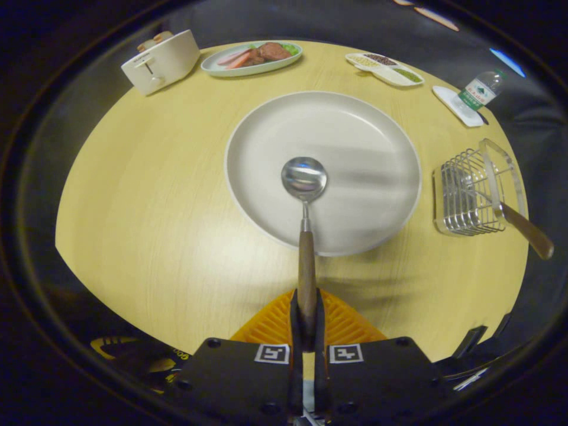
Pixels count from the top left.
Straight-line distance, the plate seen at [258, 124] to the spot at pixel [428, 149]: 0.25 metres.
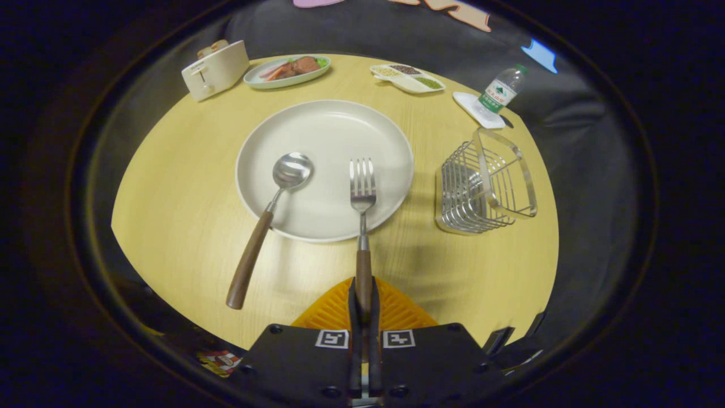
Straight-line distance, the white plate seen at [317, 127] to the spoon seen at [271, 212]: 0.16 metres.
